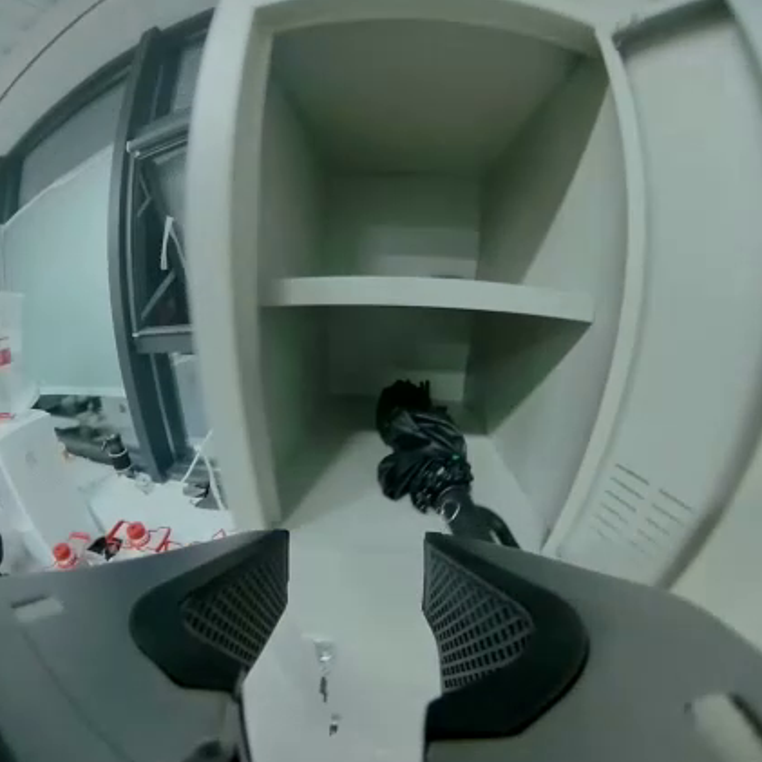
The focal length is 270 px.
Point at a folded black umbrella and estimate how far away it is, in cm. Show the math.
Position in the image: (422, 449)
Edges: (388, 497), (468, 457)
Size in the image = √((468 − 388)² + (497 − 457)²) = 89 px
True size ≈ 9.0 cm
Depth = focal length × true size / size in the image = 270 × 9.0 / 89 = 27.3 cm
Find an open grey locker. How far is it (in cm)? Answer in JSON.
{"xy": [413, 294], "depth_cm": 18.6}
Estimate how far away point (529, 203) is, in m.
0.257
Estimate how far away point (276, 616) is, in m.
0.083
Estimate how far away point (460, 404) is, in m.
0.541
